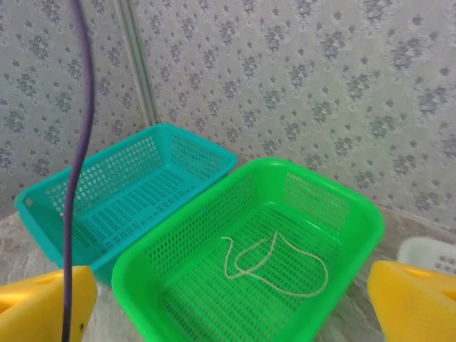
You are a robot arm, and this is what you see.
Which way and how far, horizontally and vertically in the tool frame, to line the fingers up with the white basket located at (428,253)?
right: 0.274 m and down: 0.192 m

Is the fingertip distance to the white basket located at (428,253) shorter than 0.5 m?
yes

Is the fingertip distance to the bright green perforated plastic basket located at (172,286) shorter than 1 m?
yes

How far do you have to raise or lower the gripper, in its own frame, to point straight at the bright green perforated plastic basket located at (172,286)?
down: 0.293 m

